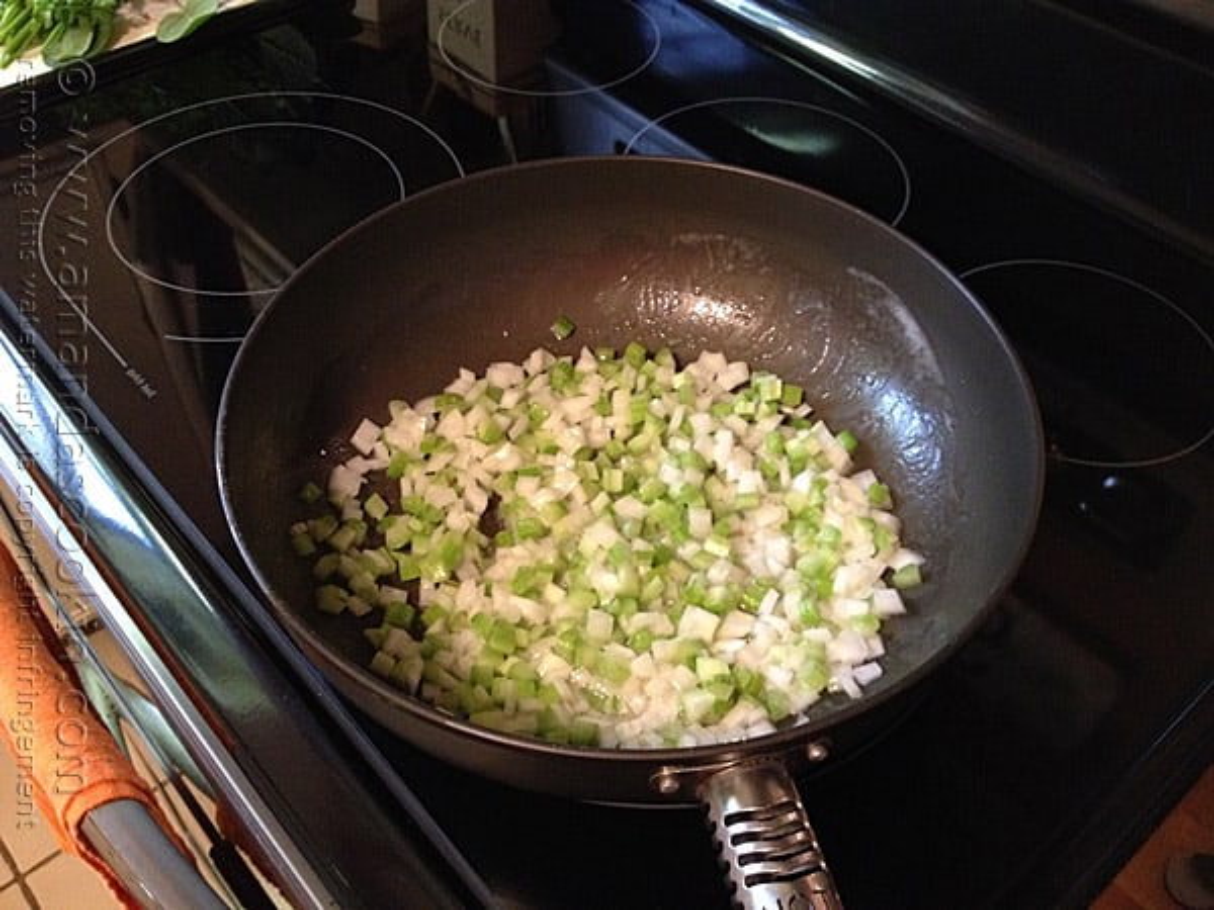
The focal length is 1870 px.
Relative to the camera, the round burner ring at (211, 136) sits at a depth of 98cm.
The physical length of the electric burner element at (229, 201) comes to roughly 21cm.
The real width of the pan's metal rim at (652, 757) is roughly 28cm.
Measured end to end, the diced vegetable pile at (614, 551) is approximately 26cm.
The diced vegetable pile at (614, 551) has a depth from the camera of 76cm.
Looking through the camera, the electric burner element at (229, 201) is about 94cm away.
